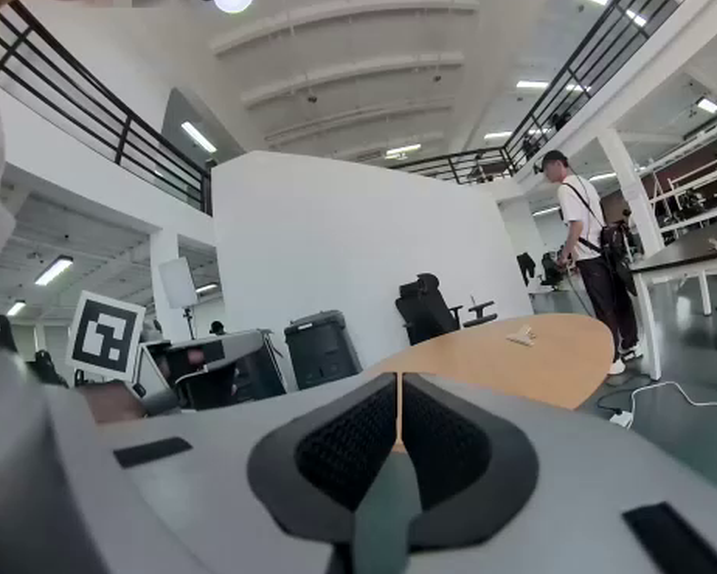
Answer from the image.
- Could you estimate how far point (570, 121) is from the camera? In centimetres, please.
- Maybe 231.4 cm.
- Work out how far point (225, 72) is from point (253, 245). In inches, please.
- It comes to 167.4 in.
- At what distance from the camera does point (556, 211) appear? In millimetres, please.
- That's 6001 mm.
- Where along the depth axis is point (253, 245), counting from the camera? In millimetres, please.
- Roughly 3190 mm.
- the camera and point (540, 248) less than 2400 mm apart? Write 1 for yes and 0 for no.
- 0
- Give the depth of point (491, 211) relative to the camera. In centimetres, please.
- It's roughly 301.4 cm from the lens.
